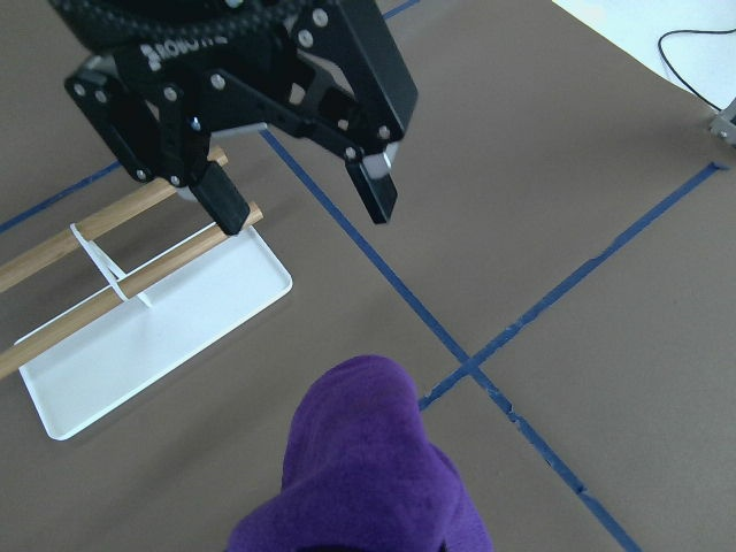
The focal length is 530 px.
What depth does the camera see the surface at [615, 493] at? 417 millimeters
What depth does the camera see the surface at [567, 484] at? 421 millimeters
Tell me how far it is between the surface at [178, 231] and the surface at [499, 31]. 451 millimeters
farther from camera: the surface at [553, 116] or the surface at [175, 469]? the surface at [553, 116]
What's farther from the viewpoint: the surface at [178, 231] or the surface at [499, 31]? the surface at [499, 31]
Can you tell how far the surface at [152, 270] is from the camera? 415 millimeters
